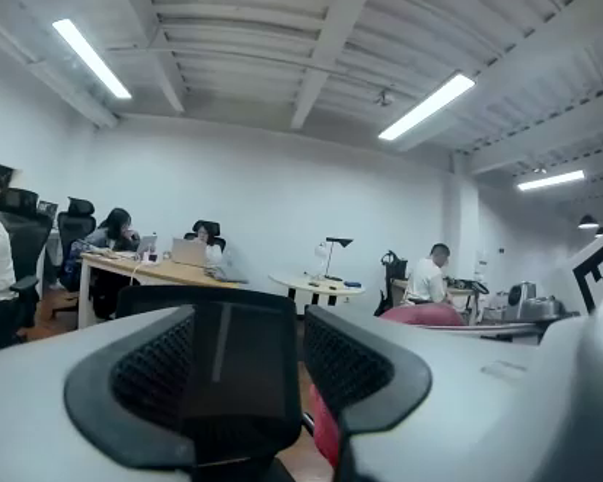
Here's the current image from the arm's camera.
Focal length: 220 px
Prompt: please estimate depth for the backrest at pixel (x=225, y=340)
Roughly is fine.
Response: 2 feet.

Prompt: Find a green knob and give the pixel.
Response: Can't see any green knob.

